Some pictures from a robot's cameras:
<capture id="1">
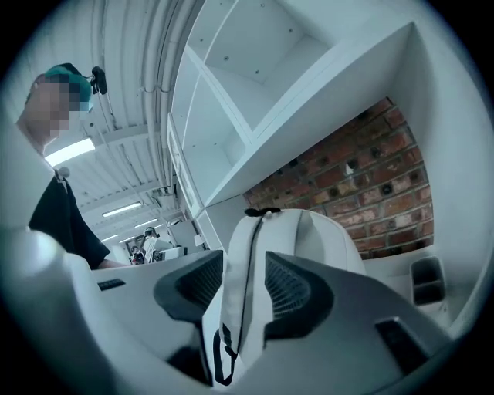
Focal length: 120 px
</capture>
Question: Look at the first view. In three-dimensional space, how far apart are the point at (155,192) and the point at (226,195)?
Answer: 379.0 cm.

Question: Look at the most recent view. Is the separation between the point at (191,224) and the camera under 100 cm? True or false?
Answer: False.

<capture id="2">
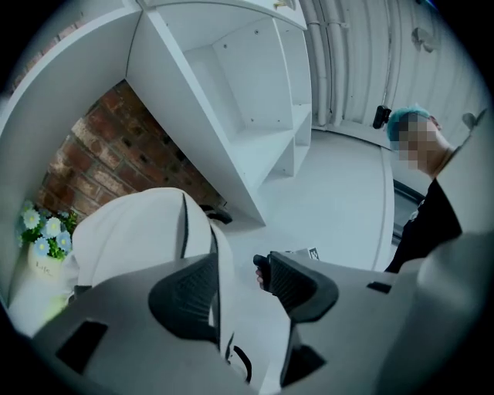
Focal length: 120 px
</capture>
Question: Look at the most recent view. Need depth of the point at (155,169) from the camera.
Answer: 34.7 cm.

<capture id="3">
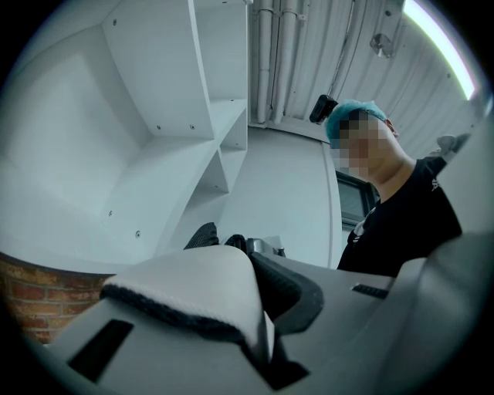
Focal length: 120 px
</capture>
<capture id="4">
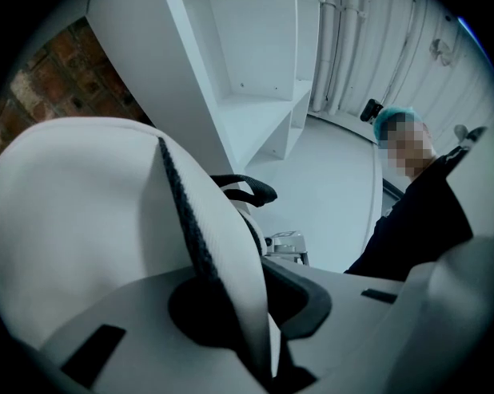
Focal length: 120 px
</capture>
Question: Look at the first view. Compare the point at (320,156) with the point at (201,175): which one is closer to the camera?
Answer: The point at (320,156).

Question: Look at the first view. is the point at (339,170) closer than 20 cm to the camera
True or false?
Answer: False.

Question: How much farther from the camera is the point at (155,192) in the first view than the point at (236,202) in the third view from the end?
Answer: 258.8 cm.

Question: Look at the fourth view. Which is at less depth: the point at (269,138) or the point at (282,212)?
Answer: The point at (269,138).

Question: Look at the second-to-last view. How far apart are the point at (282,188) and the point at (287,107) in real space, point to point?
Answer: 109.6 cm.

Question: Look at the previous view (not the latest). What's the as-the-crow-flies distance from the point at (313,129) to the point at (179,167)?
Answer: 154.4 cm.

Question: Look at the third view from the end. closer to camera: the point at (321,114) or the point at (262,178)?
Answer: The point at (262,178).

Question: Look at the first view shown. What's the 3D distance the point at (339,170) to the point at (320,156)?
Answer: 8.0 cm.

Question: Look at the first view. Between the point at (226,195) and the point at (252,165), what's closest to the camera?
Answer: The point at (252,165).

